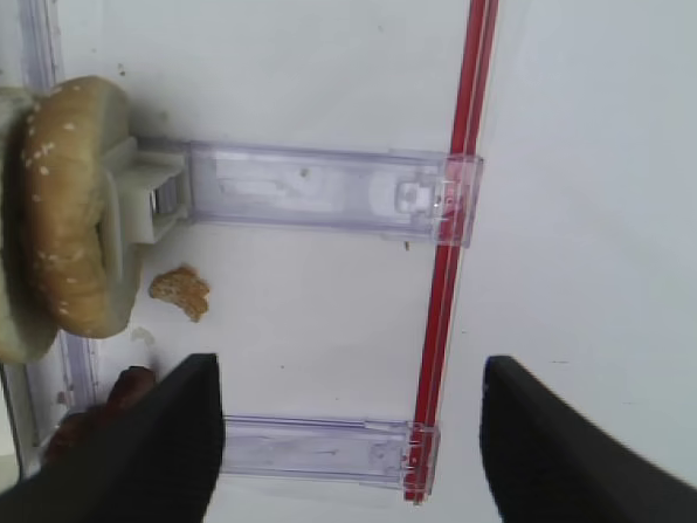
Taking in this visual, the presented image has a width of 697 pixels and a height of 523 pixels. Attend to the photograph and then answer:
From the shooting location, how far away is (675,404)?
275 mm

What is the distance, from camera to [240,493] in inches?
11.93

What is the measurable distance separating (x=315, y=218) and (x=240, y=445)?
0.127m

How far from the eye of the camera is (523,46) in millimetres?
209

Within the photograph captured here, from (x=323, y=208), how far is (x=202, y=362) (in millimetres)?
132

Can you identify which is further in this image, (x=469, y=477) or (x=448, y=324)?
(x=469, y=477)

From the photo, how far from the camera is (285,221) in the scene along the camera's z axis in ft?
0.785

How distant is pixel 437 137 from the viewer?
0.733 feet

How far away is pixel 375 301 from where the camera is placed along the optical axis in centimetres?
25.5

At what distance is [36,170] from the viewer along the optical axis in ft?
0.508

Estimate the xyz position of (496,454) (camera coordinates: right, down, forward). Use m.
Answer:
(0.028, 0.037, 0.110)

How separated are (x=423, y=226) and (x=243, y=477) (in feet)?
0.535

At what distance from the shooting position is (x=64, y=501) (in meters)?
0.070

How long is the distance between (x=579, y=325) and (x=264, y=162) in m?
0.157

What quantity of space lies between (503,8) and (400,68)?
4.2 centimetres

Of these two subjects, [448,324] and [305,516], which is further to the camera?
[305,516]

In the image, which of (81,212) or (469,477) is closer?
(81,212)

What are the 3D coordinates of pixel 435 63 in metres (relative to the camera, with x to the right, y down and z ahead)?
(0.033, -0.074, 0.212)

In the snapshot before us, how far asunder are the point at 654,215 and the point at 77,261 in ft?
0.709

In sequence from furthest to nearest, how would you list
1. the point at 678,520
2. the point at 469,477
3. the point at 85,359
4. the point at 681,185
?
the point at 469,477, the point at 85,359, the point at 681,185, the point at 678,520

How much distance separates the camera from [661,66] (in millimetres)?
211

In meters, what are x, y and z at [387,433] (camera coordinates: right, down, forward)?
(0.019, 0.085, 0.285)

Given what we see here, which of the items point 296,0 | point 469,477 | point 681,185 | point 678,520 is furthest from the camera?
point 469,477
